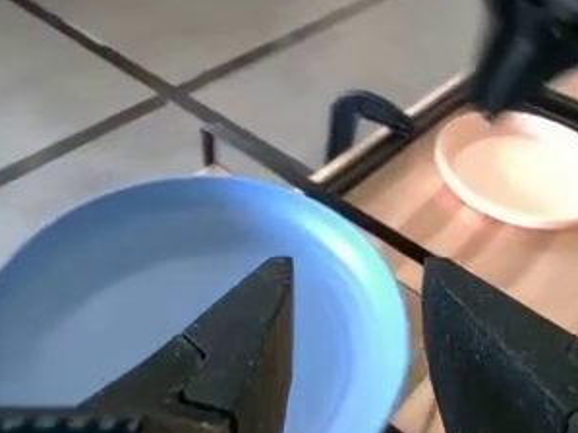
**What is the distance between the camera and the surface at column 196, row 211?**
357 millimeters

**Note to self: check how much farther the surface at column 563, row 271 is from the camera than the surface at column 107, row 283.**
255 millimeters

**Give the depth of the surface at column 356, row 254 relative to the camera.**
338 millimeters

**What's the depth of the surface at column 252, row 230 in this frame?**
357 millimeters

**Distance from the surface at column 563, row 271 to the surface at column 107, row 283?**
432 millimeters

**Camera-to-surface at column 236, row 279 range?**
337 millimeters

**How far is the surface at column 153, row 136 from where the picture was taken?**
2186 millimeters

